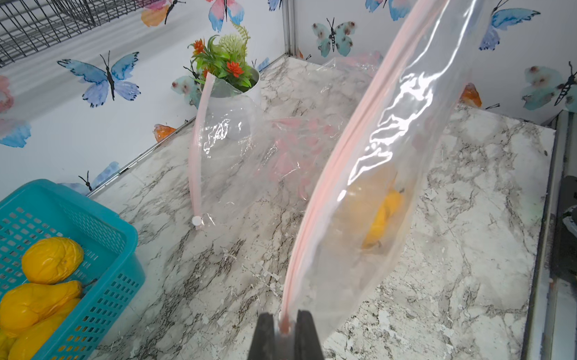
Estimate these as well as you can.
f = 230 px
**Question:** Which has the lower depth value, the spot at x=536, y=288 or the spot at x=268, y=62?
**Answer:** The spot at x=536, y=288.

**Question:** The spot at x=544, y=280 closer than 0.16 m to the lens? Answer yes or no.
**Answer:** No.

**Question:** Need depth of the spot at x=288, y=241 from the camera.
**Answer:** ~0.389 m.

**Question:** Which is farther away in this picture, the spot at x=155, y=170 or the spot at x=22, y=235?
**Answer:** The spot at x=155, y=170.

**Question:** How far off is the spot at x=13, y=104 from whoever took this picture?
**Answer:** ~0.365 m.

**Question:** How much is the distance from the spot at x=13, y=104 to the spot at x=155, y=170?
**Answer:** ~0.233 m.

